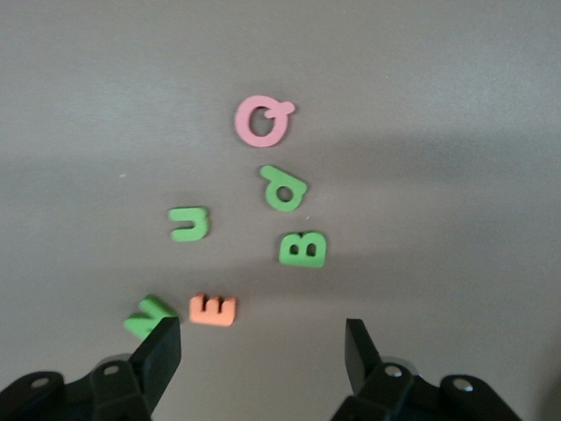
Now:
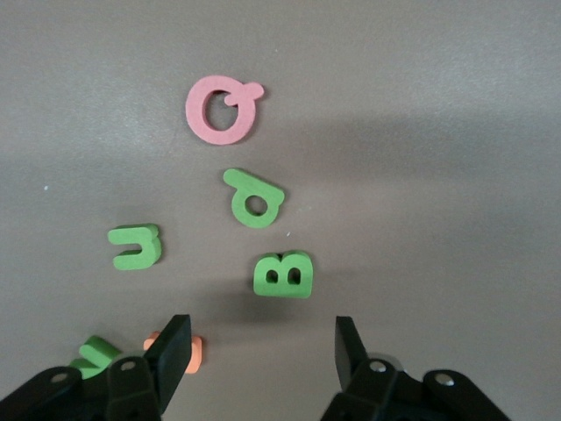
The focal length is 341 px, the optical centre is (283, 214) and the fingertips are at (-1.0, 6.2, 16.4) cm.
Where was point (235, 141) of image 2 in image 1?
[271, 145]
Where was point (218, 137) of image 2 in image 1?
[258, 141]
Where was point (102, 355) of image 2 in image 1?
[158, 309]
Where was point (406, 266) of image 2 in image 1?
[401, 248]
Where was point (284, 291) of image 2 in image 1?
[302, 261]
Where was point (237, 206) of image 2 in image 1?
[269, 194]
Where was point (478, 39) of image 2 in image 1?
[456, 74]
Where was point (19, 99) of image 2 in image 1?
[108, 107]
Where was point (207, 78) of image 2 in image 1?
[252, 97]
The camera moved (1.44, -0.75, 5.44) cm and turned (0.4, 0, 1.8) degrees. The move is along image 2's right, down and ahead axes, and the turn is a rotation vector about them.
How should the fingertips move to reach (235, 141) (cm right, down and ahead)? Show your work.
Same point in image 1: (271, 145)
Lens distortion: small
Without the rotation = (271, 145) rotated by (-0.4, 0, -1.8) degrees = (269, 148)
Parallax in x = 269 - 235 = 34 px
Pixels from centre = 269 - 283 = -14 px
Depth = (focal length * move right - pixels from centre * move ahead) / parallax = (341 * 1.44 - (-14) * 5.44) / 34 = (491.04 - (-76.16)) / 34 = 567.2 / 34 = 16.7 cm
Right of the camera = (x - centre x) * depth / focal length = (235 - 283) * 16.7 / 341 = -2.4 cm
Down from the camera = (y - centre y) * depth / focal length = (141 - 214) * 16.7 / 341 = -3.6 cm
Offset = (right, down, depth) - fingertips = (-2.4, -3.6, 16.7) - (-1.0, 6.2, 16.4) = (-1.4, -9.8, 0.3) cm
If I closed now, would that point be between the fingertips? no
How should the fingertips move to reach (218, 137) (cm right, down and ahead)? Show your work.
Same point in image 1: (258, 141)
Lens distortion: small
Without the rotation = (258, 141) rotated by (-0.4, 0, -1.8) degrees = (256, 144)
Parallax in x = 256 - 218 = 38 px
Pixels from centre = 256 - 283 = -27 px
Depth = (focal length * move right - pixels from centre * move ahead) / parallax = (341 * 1.44 - (-27) * 5.44) / 38 = (491.04 - (-146.88)) / 38 = 637.92 / 38 = 16.8 cm
Right of the camera = (x - centre x) * depth / focal length = (218 - 283) * 16.8 / 341 = -3.2 cm
Down from the camera = (y - centre y) * depth / focal length = (137 - 214) * 16.8 / 341 = -3.8 cm
Offset = (right, down, depth) - fingertips = (-3.2, -3.8, 16.8) - (-1.0, 6.2, 16.4) = (-2.2, -10.0, 0.4) cm
If I closed now, would that point be between the fingertips? no
